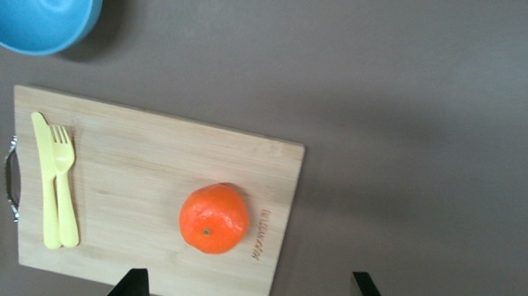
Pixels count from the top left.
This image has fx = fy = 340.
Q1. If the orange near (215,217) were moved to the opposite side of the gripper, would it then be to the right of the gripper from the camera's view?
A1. Yes

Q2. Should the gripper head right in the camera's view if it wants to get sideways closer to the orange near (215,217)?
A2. No

